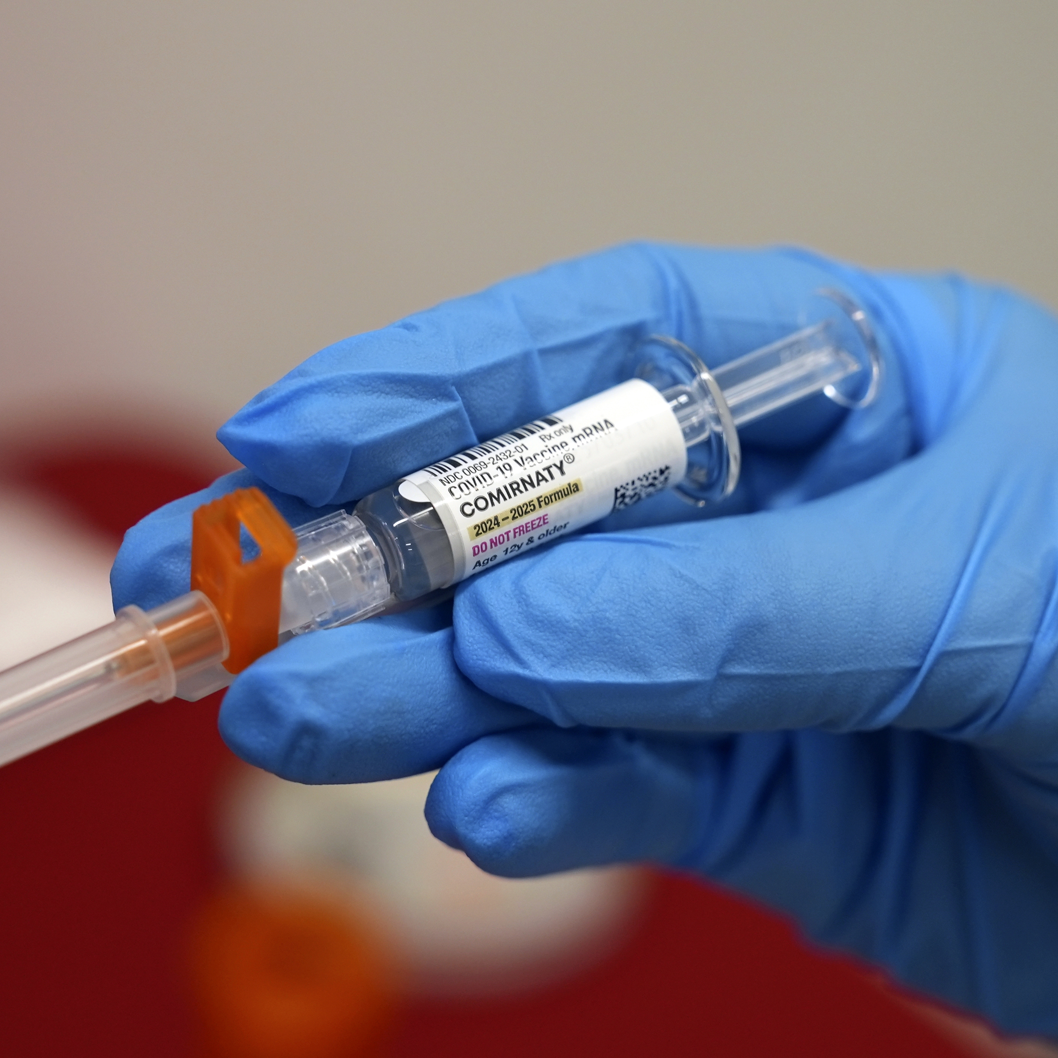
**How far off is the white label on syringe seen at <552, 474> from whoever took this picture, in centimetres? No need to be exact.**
18 centimetres

